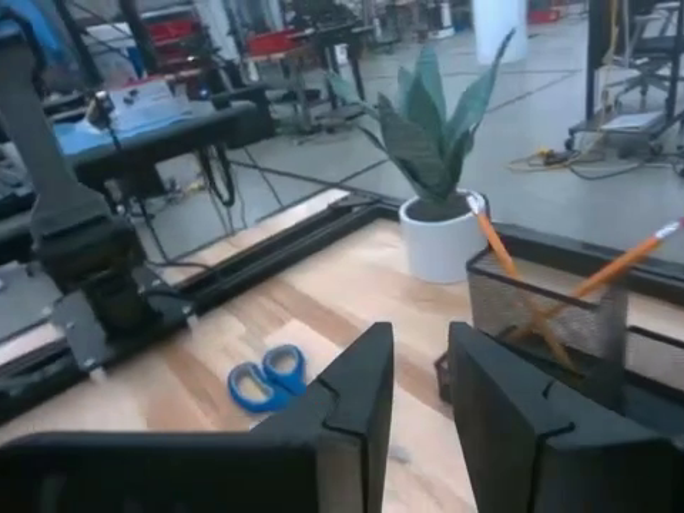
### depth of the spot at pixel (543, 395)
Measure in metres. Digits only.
0.067

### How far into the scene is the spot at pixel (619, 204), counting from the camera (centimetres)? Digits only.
226.5

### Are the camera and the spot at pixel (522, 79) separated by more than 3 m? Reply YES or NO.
YES.

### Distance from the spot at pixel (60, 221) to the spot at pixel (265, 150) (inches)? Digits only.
164.5

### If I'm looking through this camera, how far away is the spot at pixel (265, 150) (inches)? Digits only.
177.1

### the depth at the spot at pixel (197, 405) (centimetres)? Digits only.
43.0

